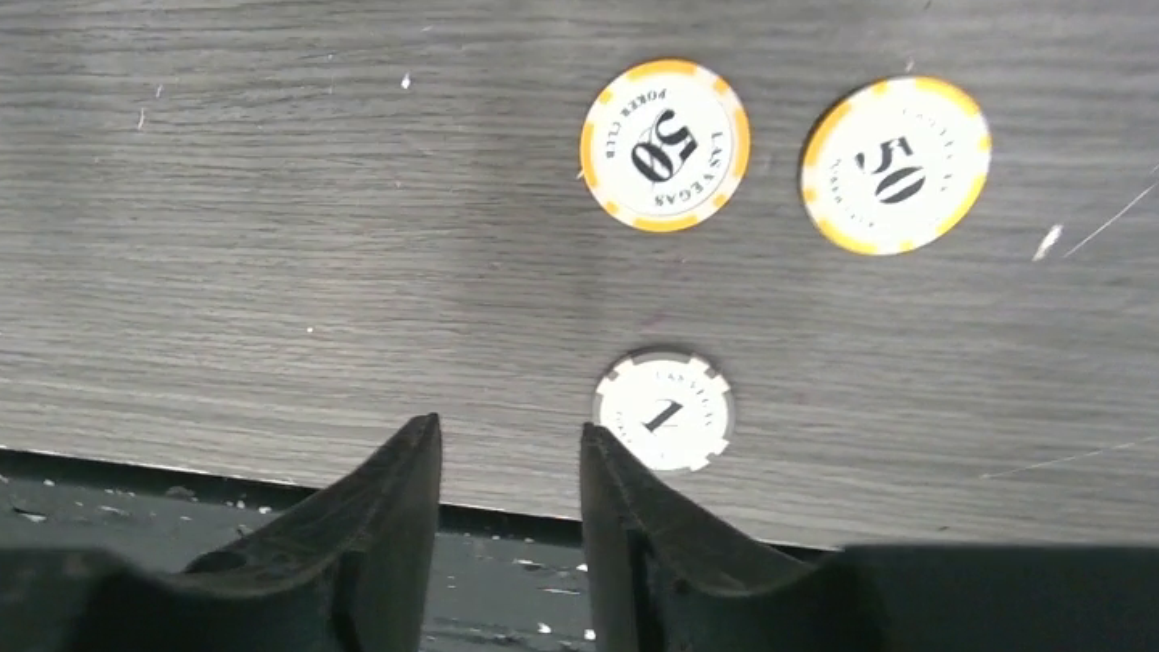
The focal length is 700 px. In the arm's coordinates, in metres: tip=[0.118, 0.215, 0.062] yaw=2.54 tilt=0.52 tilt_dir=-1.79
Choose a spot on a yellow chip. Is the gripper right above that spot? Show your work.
Yellow chip: at (665, 126)
Spot straight below the gripper: (549, 349)
Gap right in the picture ≈ 0.027 m
Gap up in the picture ≈ 0.061 m
Picture right, in the arm's axes = (cos(yaw), sin(yaw)) = (cos(2.54), sin(2.54)) = (-0.824, 0.566)
Picture up, in the arm's axes = (-sin(yaw), cos(yaw)) = (-0.566, -0.824)
Move = gap right · picture right + gap up · picture up = 0.027 · (-0.824, 0.566) + 0.061 · (-0.566, -0.824) = (-0.057, -0.035) m
Target = tip + move = (0.118, 0.215) + (-0.057, -0.035) = (0.061, 0.180) m
Length of the move = √((-0.057)² + (-0.035)²) = 0.067 m
Lined up (within 0.02 m)? 0.067 ≥ 0.02, so no
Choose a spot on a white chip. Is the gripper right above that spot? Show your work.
White chip: at (899, 148)
Spot straight below the gripper: (549, 349)
Gap right in the picture ≈ 0.080 m
Gap up in the picture ≈ 0.057 m
Picture right, in the arm's axes = (cos(yaw), sin(yaw)) = (cos(2.54), sin(2.54)) = (-0.824, 0.566)
Picture up, in the arm's axes = (-sin(yaw), cos(yaw)) = (-0.566, -0.824)
Move = gap right · picture right + gap up · picture up = 0.080 · (-0.824, 0.566) + 0.057 · (-0.566, -0.824) = (-0.098, -0.002) m
Target = tip + move = (0.118, 0.215) + (-0.098, -0.002) = (0.020, 0.213) m
Length of the move = √((-0.098)² + (-0.002)²) = 0.098 m
Lined up (within 0.02 m)? 0.098 ≥ 0.02, so no
